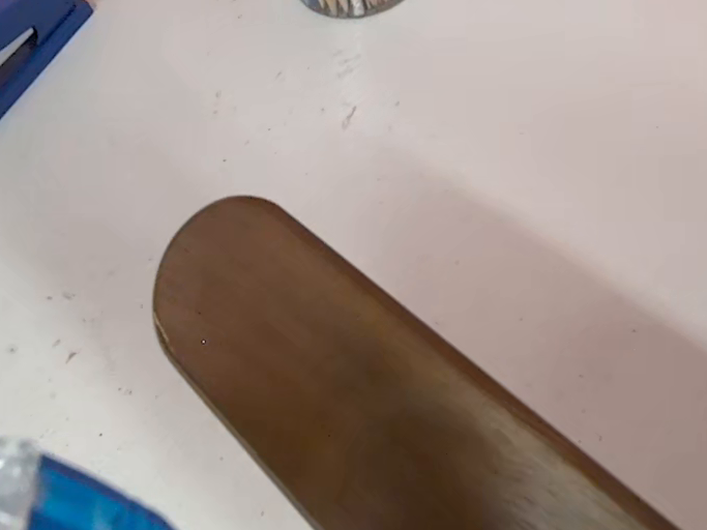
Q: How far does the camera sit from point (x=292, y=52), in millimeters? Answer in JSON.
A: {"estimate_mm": 446}
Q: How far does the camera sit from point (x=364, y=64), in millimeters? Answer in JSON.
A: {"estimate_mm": 432}
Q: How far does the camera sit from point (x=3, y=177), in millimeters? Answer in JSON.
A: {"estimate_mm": 411}
